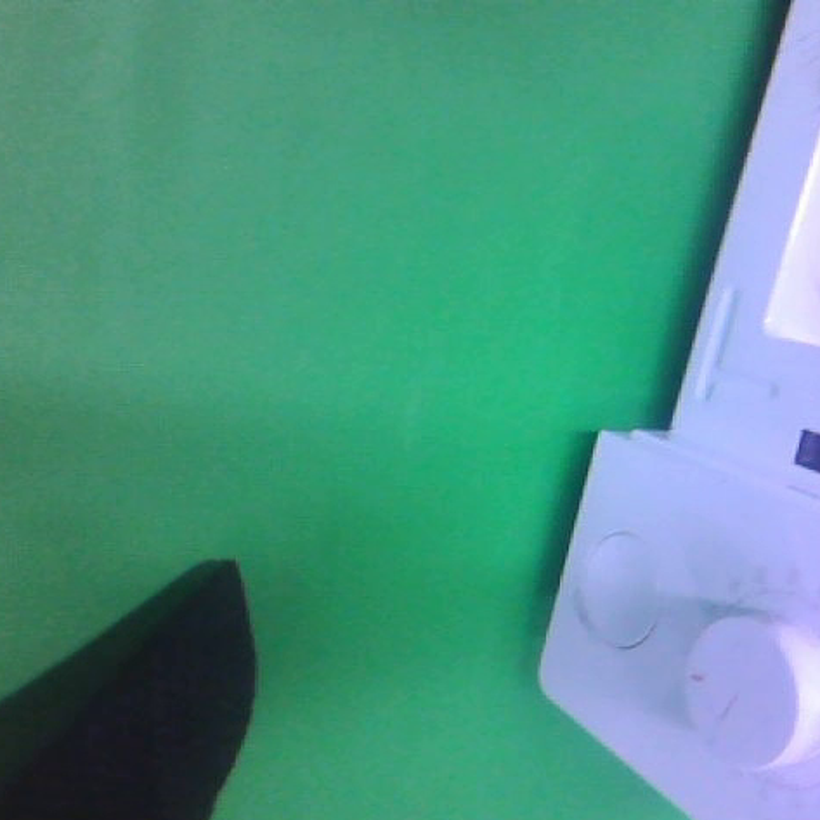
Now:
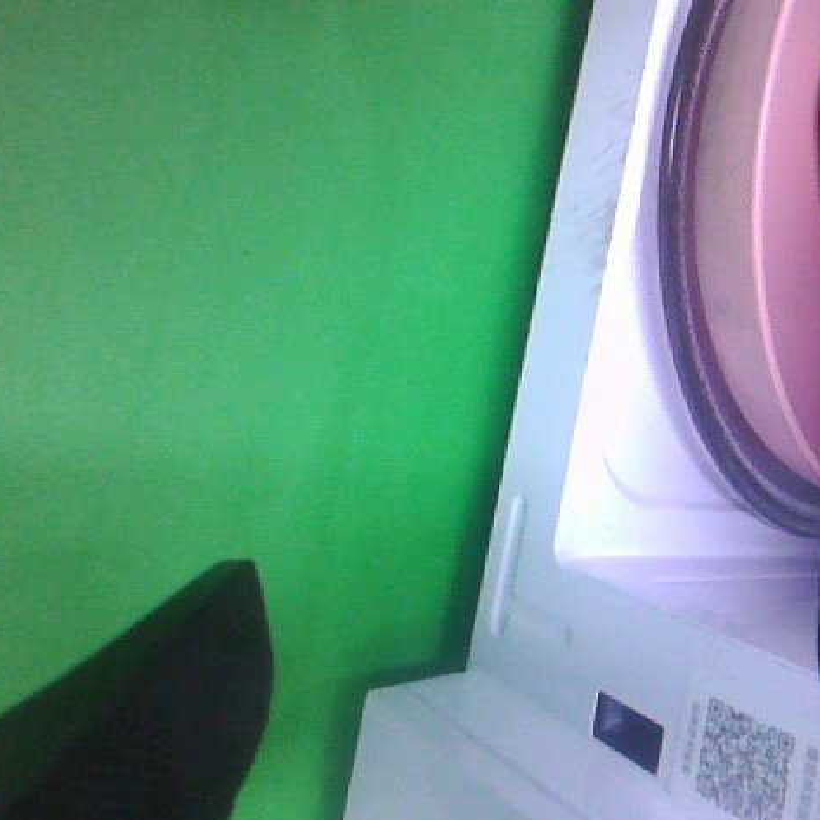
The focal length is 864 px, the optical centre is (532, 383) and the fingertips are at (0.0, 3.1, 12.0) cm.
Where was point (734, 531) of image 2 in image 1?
out of view
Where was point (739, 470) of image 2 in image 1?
out of view
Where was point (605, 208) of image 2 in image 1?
out of view
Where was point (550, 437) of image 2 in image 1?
[766, 236]
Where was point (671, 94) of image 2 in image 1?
out of view
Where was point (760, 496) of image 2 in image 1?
out of view
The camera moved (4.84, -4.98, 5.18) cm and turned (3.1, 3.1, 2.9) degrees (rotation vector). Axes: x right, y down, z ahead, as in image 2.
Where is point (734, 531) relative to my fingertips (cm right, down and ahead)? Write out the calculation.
Same point in image 1: out of view, so can't triangulate
Estimated depth ≈ 28.0 cm
Right of the camera = (x - centre x) × depth / focal length = (734 - 532) × 28.0 / 864 = 6.5 cm
Down from the camera = (y - centre y) × depth / focal length = (531 - 383) × 28.0 / 864 = 4.8 cm
From the fingertips = (right, down, depth) - fingertips = (6.5, 4.8, 28.0) - (0.0, 3.1, 12.0) = (6.5, 1.7, 16.0) cm
Between the fingers? no
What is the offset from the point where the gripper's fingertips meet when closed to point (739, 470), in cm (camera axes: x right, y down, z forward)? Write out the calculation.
Same point in image 1: out of view, so can't triangulate
Estimated depth ≈ 26.4 cm
Right of the camera = (x - centre x) × depth / focal length = (739 - 532) × 26.4 / 864 = 6.3 cm
Down from the camera = (y - centre y) × depth / focal length = (470 - 383) × 26.4 / 864 = 2.7 cm
From the fingertips = (right, down, depth) - fingertips = (6.3, 2.7, 26.4) - (0.0, 3.1, 12.0) = (6.3, -0.4, 14.4) cm
Between the fingers? no
